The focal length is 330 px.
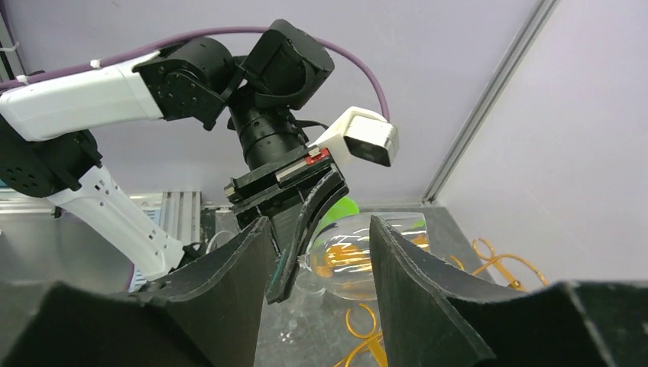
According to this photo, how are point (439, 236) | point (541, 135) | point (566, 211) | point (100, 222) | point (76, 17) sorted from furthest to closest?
1. point (439, 236)
2. point (541, 135)
3. point (566, 211)
4. point (76, 17)
5. point (100, 222)

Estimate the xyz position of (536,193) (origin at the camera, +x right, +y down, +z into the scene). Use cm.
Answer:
(50.3, 2.1, 76.9)

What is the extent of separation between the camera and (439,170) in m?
1.042

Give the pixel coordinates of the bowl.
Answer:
[359,263]

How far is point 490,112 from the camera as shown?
886 millimetres

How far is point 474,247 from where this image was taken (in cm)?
94.5

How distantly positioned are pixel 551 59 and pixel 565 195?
304 millimetres

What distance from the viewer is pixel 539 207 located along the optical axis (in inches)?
29.99

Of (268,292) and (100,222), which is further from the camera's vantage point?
(100,222)

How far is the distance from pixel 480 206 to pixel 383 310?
3.006ft

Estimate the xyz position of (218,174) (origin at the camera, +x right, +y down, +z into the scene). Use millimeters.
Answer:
(-266, -26, 849)

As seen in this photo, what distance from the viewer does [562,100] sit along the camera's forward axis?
2.322ft

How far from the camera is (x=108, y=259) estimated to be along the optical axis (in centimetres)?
67.5

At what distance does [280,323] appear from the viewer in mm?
658

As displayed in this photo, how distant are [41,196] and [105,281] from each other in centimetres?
30.9

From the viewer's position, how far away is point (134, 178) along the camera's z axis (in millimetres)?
797

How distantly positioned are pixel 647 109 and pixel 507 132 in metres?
0.280

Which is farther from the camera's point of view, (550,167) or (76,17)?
(550,167)
